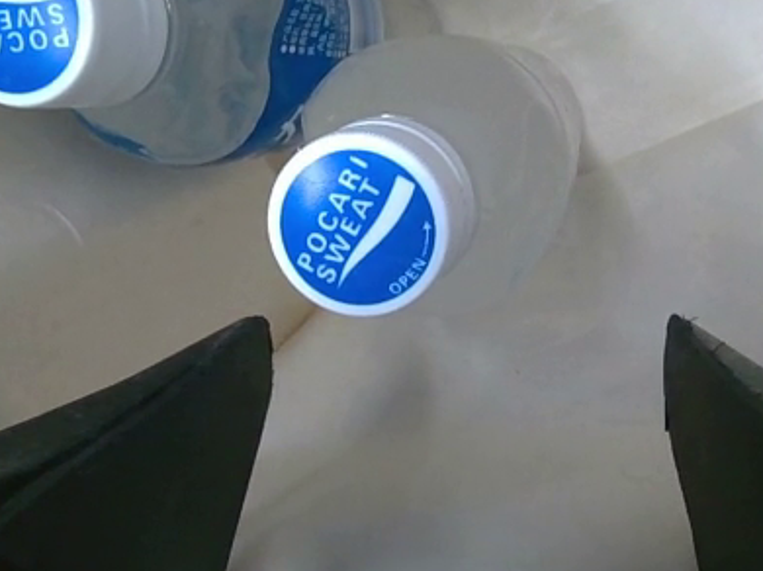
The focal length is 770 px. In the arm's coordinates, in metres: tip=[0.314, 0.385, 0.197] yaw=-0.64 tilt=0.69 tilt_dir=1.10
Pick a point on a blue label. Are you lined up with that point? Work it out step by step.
Blue label: at (8, 18)
Spot straight below the gripper: (541, 202)
Offset right in the picture ≈ -0.068 m
Offset up in the picture ≈ 0.058 m
Picture right, in the arm's axes = (cos(yaw), sin(yaw)) = (cos(-0.64), sin(-0.64)) = (0.802, -0.597)
Picture up, in the arm's axes = (-sin(yaw), cos(yaw)) = (0.597, 0.802)
Move = offset right × picture right + offset up × picture up = -0.068 × (0.802, -0.597) + 0.058 × (0.597, 0.802) = (-0.020, 0.087) m
Goal = tip + move = (0.314, 0.385) + (-0.020, 0.087) = (0.294, 0.472) m
Length of the move = √((-0.020)² + 0.087²) = 0.089 m
Lined up (within 0.02 m)? 0.089 ≥ 0.02, so no
